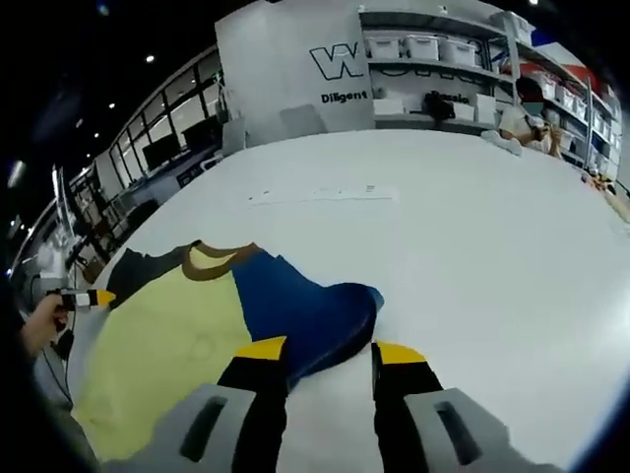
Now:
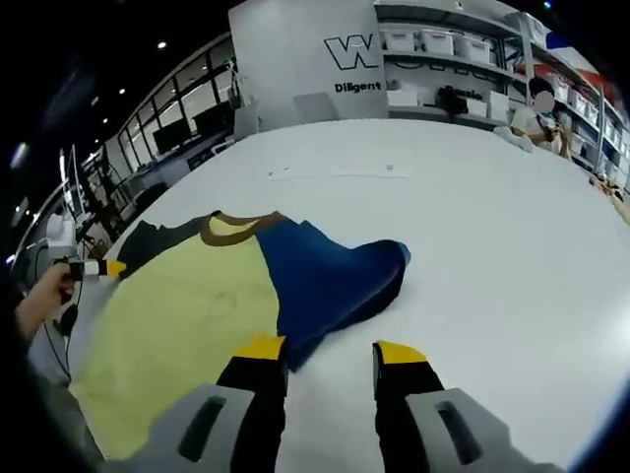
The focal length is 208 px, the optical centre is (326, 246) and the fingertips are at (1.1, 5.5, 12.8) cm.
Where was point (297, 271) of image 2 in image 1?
[272, 310]
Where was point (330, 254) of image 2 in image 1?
[303, 293]
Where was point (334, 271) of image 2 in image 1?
[307, 311]
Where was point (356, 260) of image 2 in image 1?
[329, 301]
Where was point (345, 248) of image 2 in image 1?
[318, 286]
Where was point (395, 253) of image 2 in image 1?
[365, 299]
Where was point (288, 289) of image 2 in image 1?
[263, 329]
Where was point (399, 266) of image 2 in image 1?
[369, 313]
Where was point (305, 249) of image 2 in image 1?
[280, 286]
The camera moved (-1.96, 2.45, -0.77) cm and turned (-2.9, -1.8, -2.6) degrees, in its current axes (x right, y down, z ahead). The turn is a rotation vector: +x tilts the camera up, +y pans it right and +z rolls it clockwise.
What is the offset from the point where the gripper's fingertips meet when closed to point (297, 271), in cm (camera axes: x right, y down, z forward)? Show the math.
Same point in image 1: (272, 310)
Lens distortion: too large to triangulate
Depth ≈ 17.6 cm
Right of the camera = (x − centre x) × depth ÷ focal length = (297 − 326) × 17.6 ÷ 208 = -2.5 cm
Down from the camera = (y − centre y) × depth ÷ focal length = (271 − 246) × 17.6 ÷ 208 = 2.1 cm
From the fingertips = (right, down, depth) − fingertips = (-2.5, 2.1, 17.6) − (1.1, 5.5, 12.8) = (-3.6, -3.4, 4.8) cm
Would the fingertips close on that exact spot? no
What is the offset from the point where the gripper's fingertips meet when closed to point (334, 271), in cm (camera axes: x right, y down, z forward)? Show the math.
Same point in image 1: (307, 311)
Lens distortion: too large to triangulate
Depth ≈ 16.4 cm
Right of the camera = (x − centre x) × depth ÷ focal length = (334 − 326) × 16.4 ÷ 208 = 0.6 cm
Down from the camera = (y − centre y) × depth ÷ focal length = (271 − 246) × 16.4 ÷ 208 = 2.0 cm
From the fingertips = (right, down, depth) − fingertips = (0.6, 2.0, 16.4) − (1.1, 5.5, 12.8) = (-0.5, -3.5, 3.6) cm
Would the fingertips close on that exact spot? no
